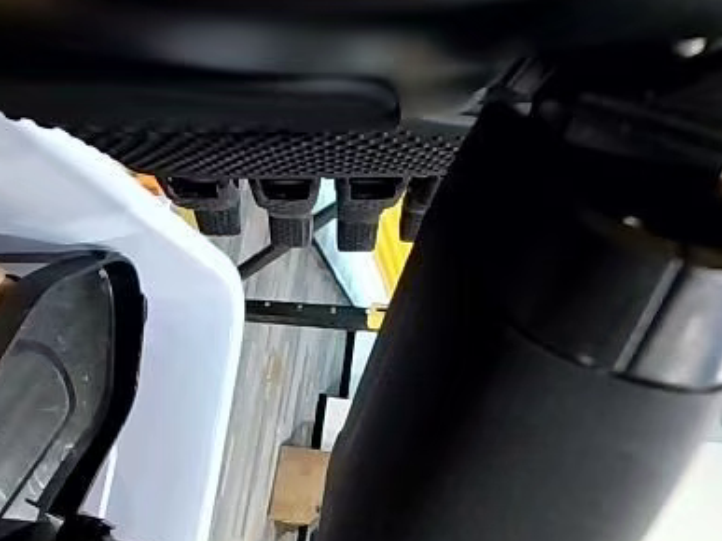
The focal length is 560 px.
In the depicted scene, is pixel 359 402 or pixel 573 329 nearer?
pixel 573 329

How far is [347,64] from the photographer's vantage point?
5.4 centimetres

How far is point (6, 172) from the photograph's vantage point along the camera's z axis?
0.846ft

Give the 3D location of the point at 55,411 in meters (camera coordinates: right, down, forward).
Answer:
(-0.181, 0.084, 0.324)

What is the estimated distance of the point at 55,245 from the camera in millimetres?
352

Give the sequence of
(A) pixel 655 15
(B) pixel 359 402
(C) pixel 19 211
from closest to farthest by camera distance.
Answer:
(A) pixel 655 15 → (B) pixel 359 402 → (C) pixel 19 211

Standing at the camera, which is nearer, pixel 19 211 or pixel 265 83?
pixel 265 83

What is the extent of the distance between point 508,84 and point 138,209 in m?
0.307

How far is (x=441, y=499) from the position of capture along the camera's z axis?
0.067 meters

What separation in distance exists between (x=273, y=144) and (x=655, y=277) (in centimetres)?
5.3

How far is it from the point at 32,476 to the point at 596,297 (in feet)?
1.163

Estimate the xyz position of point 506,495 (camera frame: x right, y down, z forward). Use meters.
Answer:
(0.017, 0.026, 0.065)

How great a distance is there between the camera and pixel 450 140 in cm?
8.1

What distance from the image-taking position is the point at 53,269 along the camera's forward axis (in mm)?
330

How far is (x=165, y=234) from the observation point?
14.49 inches

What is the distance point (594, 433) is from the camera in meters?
0.060

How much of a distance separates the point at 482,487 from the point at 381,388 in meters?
0.017

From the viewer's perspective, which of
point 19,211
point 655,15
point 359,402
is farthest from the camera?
point 19,211

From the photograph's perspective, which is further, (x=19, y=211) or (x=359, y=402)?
(x=19, y=211)

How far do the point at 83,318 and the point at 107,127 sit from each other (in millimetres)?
316

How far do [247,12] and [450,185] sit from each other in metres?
0.028

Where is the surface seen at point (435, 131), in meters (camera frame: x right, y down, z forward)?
(0.010, -0.018, 0.076)

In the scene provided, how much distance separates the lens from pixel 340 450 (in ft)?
0.271
